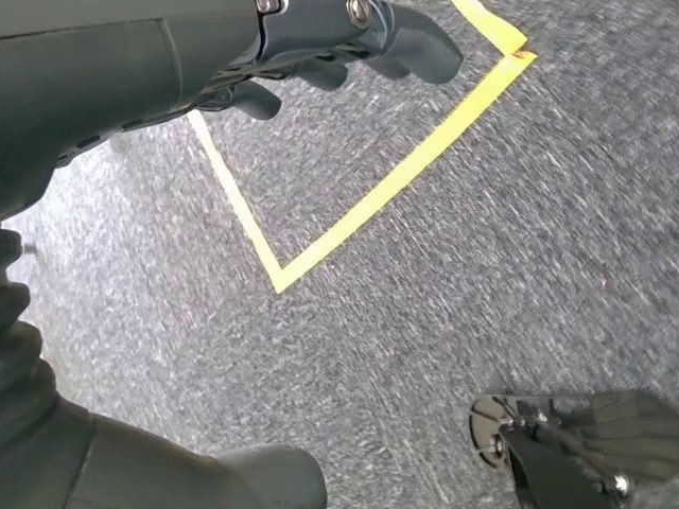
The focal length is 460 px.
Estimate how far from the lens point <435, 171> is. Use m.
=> 0.604 meters
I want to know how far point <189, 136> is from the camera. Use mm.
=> 884 millimeters
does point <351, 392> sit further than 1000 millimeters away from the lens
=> no
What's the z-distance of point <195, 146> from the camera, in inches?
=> 34.3 inches
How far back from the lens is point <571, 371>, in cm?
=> 50.4 centimeters
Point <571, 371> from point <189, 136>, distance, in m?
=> 0.757 meters
